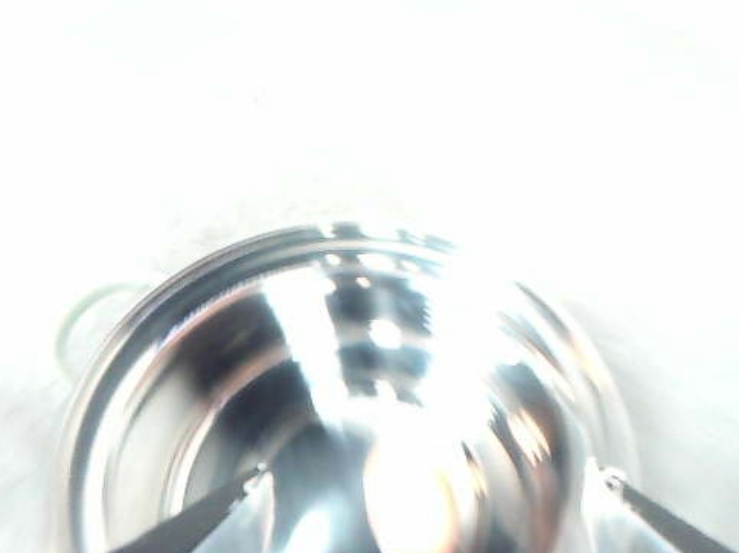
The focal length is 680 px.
- claw tip to the pot at x=102, y=416 distance: 20.5 cm.
